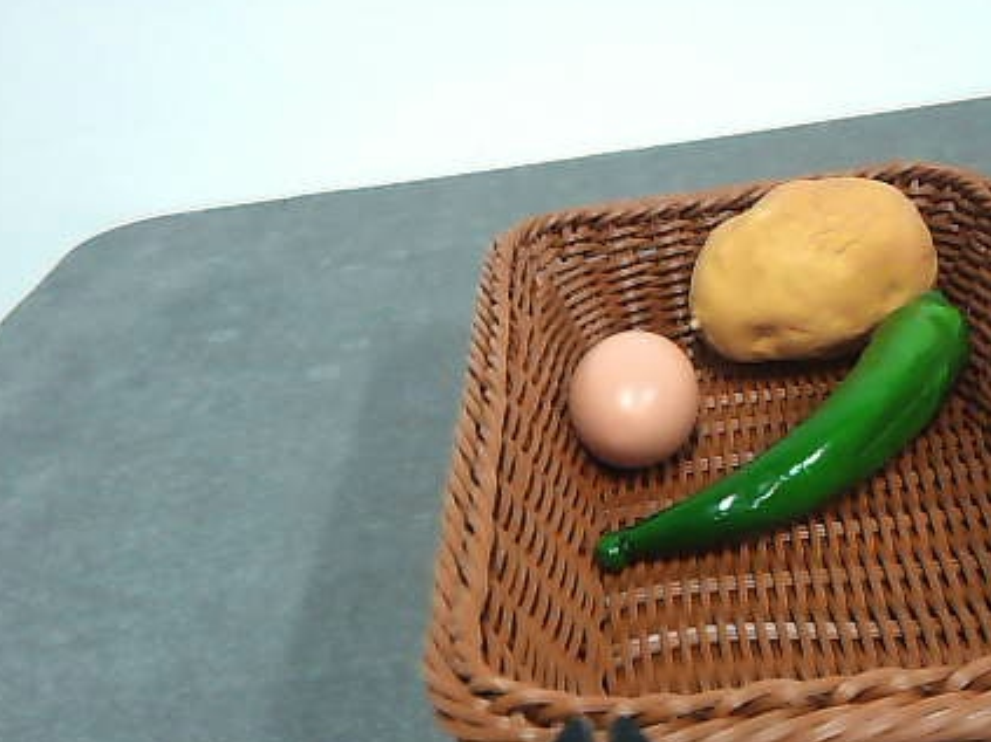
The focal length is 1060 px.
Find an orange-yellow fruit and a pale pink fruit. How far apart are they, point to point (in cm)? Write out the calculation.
Orange-yellow fruit: at (816, 268), depth ≈ 36.5 cm
Pale pink fruit: at (631, 396), depth ≈ 33.7 cm
Difference in the image plane ≈ 7.9 cm
Depth difference = 36.5 - 33.7 = 2.8 cm
Total distance = √(difference in the image plane² + depth difference²) = √(7.9² + 2.8²) = 8.4 cm
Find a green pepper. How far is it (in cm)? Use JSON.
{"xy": [807, 455], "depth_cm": 31.6}
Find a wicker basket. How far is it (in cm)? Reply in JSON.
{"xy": [540, 708], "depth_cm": 20.3}
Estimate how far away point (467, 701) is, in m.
0.208
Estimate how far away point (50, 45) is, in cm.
63.4
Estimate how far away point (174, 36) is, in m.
0.638
